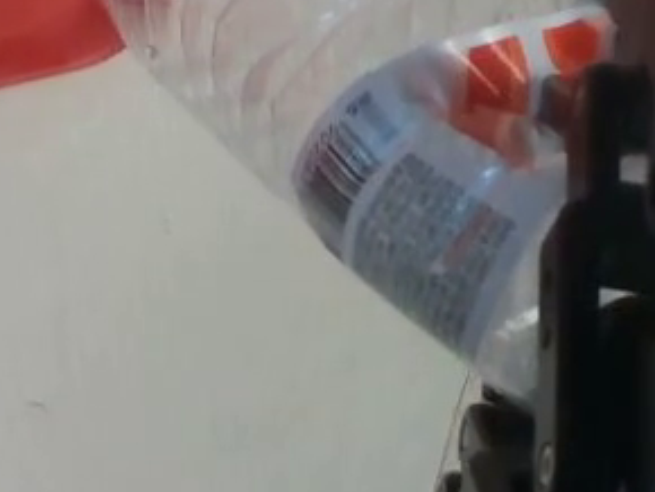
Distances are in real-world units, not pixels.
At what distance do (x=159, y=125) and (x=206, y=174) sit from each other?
0.115 feet

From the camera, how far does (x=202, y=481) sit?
644mm

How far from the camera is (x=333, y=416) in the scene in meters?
0.68

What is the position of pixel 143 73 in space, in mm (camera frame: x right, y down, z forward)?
(-65, -61, 500)

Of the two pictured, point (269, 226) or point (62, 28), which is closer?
point (62, 28)

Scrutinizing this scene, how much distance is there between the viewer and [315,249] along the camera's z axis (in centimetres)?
60.8

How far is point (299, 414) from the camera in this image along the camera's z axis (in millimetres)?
663

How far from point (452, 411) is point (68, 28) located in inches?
14.24

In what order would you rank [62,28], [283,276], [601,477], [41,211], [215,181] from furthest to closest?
[283,276]
[215,181]
[41,211]
[62,28]
[601,477]

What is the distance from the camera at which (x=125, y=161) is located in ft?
1.69

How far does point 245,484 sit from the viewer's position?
66.6cm

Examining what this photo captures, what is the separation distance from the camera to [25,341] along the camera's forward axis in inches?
20.92

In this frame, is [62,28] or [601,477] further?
[62,28]

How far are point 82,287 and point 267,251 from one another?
8.8 centimetres

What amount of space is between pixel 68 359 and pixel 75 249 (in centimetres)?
5.2

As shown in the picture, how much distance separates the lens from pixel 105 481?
0.60m

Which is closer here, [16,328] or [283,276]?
[16,328]

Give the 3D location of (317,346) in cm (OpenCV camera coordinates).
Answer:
(-0.5, 4.7, 64.4)

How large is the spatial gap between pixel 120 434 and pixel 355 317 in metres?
0.13

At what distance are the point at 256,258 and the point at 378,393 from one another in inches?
5.57

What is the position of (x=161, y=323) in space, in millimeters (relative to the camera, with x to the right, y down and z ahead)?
(-69, 32, 572)

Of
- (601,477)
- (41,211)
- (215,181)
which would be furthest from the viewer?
(215,181)

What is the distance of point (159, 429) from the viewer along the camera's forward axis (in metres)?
0.61
